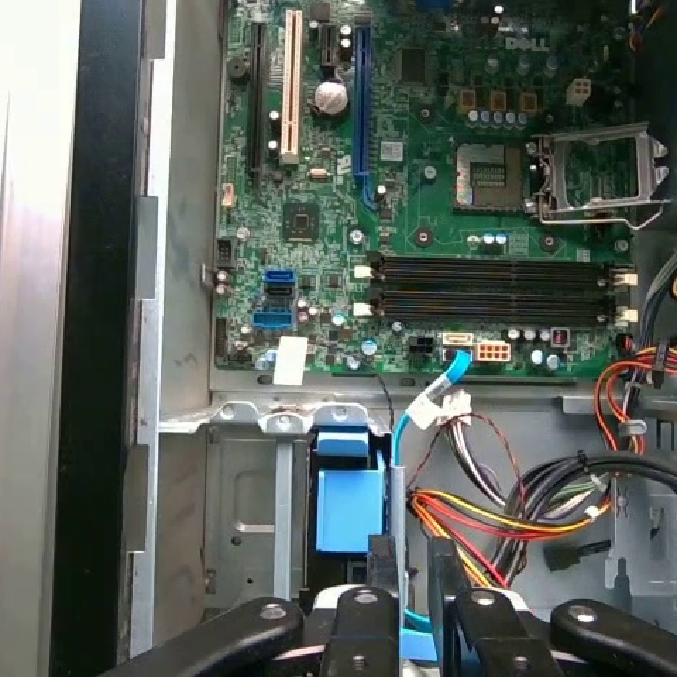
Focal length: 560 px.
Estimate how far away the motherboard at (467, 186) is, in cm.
31.6
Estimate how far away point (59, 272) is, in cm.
33.3
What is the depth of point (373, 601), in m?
0.112
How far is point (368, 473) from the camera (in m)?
0.180
